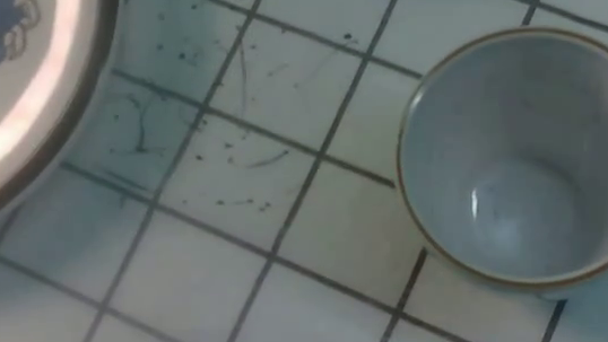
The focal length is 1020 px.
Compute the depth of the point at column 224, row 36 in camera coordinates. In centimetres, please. 38.3 cm
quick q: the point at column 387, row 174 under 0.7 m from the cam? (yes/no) yes
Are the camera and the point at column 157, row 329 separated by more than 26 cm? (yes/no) yes
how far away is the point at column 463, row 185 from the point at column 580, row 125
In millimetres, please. 48 mm
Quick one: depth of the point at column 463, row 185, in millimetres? 335 mm
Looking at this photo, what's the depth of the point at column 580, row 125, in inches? 11.9 in
